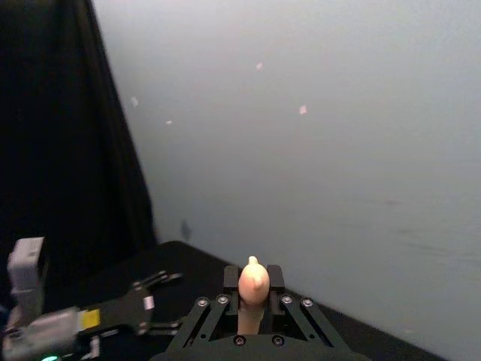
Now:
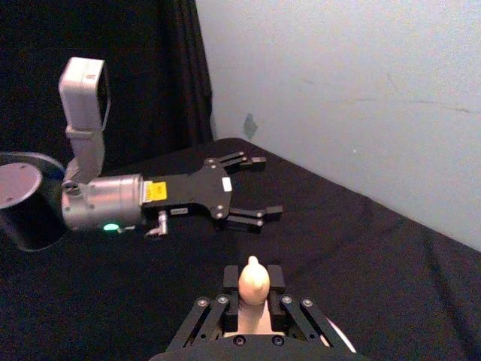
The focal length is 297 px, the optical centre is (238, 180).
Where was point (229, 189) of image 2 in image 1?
[150, 306]
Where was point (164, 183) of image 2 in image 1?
[97, 311]
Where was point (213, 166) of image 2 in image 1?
[138, 288]
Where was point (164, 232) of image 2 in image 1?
[95, 355]
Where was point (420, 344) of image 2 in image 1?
out of view
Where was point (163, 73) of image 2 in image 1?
[106, 191]
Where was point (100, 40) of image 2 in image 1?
[45, 172]
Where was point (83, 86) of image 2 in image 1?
[26, 264]
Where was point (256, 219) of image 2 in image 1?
[172, 329]
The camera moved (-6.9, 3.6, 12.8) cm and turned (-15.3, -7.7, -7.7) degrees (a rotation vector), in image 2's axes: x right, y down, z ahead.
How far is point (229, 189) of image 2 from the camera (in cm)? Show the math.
Same point in image 1: (150, 306)
Lens distortion: small
Without the rotation = (150, 306) rotated by (15.3, 7.7, 7.7) degrees = (187, 209)
Parallax in x = 187 - 229 = -42 px
Pixels from centre = 187 - 238 = -51 px
Depth = (focal length · move right - pixels from centre · move ahead) / parallax = (297 · (-6.9) - (-51) · 12.8) / (-42) = (-2049.3 - (-652.8)) / (-42) = -1396.5 / (-42) = 33.2 cm
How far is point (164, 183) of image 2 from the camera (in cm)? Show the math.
Same point in image 1: (97, 311)
Lens distortion: small
Without the rotation = (97, 311) rotated by (15.3, 7.7, 7.7) degrees = (142, 206)
Parallax in y = 206 - 183 = 23 px
Pixels from centre = 206 - 180 = 26 px
Depth = (focal length · move down - pixels from centre · move ahead) / parallax = (297 · 3.6 - 26 · 12.8) / 23 = (1069.2 - 332.8) / 23 = 736.4 / 23 = 32.0 cm
